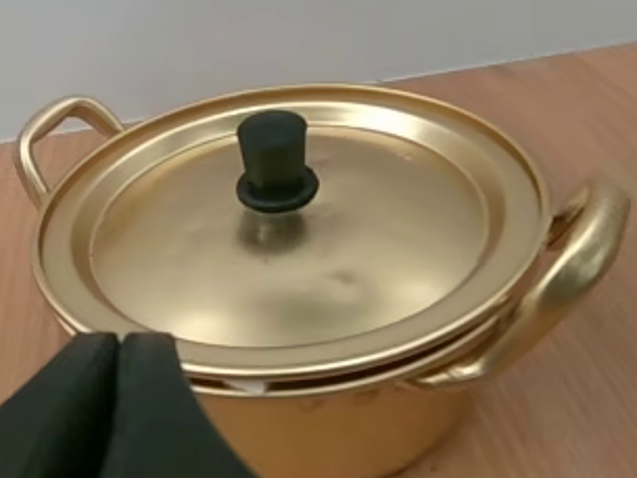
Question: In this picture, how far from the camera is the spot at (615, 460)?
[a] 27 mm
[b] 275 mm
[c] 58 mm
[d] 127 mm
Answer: [b] 275 mm

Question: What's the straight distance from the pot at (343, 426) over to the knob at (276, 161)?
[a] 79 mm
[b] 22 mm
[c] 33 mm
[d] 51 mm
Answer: [a] 79 mm

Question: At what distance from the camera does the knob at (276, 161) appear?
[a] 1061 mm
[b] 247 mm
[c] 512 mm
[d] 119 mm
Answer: [b] 247 mm

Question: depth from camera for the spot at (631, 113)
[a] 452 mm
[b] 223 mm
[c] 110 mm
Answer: [a] 452 mm

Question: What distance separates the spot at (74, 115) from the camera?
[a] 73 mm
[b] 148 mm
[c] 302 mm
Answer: [c] 302 mm

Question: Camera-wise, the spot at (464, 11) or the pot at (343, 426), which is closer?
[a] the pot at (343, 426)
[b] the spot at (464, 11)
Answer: [a] the pot at (343, 426)

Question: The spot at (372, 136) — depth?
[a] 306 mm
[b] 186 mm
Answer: [a] 306 mm

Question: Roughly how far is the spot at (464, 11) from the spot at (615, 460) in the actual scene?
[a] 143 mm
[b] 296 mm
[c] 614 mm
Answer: [b] 296 mm

